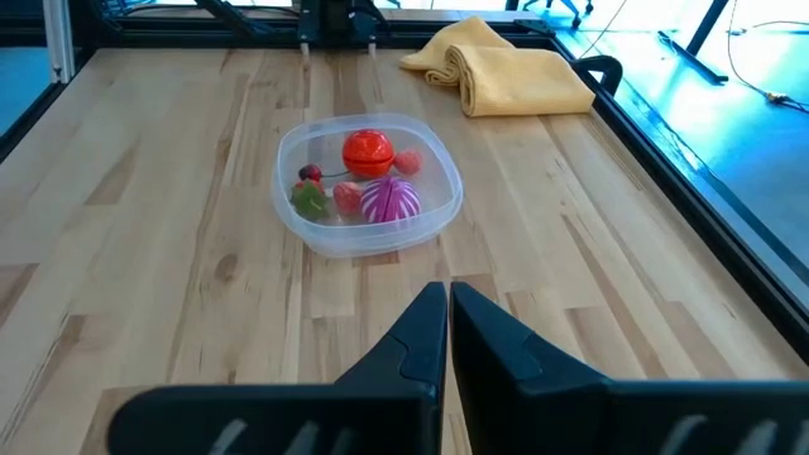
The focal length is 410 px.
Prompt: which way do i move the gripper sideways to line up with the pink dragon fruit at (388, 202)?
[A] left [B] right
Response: [A]

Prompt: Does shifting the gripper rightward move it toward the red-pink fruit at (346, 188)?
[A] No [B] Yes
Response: [A]

